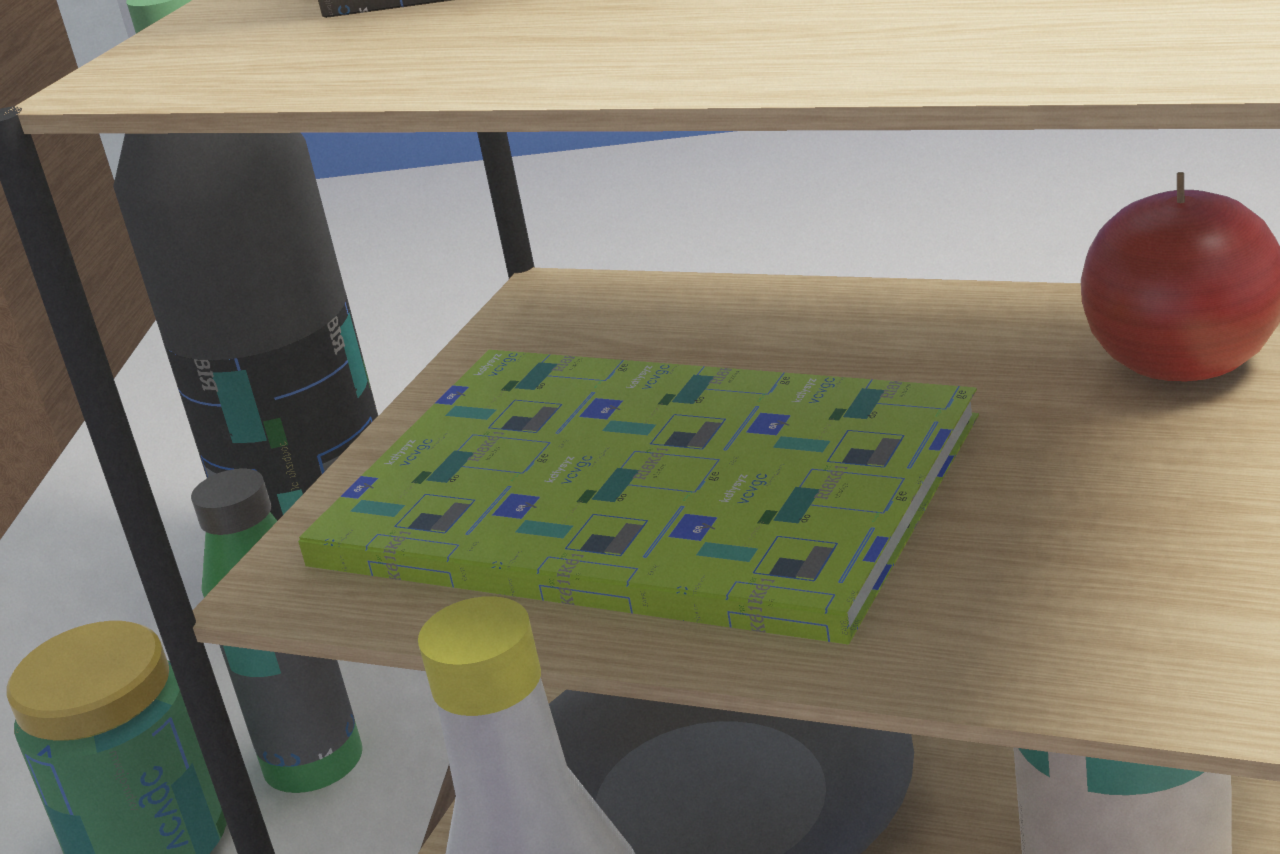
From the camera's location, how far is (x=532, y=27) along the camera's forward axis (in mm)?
517

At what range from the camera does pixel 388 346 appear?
1.20m

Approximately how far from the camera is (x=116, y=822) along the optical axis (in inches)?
29.74

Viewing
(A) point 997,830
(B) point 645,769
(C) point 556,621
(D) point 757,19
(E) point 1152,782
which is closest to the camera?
(D) point 757,19

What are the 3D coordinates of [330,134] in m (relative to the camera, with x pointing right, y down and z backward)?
(-0.240, -0.227, -1.460)

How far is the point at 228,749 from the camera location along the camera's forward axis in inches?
24.93

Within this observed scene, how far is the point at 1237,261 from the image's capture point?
60.7cm

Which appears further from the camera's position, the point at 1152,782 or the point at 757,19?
the point at 1152,782

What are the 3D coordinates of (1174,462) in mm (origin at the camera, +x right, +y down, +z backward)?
(171, 11, -602)

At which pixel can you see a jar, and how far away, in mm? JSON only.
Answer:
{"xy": [113, 744], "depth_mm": 740}

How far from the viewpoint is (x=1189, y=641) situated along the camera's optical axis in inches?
20.59

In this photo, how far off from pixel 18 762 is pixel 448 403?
1.075 feet

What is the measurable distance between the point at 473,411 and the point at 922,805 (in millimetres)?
238

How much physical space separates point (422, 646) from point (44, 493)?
670 millimetres

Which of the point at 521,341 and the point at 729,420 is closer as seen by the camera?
the point at 729,420

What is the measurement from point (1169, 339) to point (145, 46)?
335 mm

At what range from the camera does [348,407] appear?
88.8cm

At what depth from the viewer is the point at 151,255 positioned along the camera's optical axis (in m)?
0.84
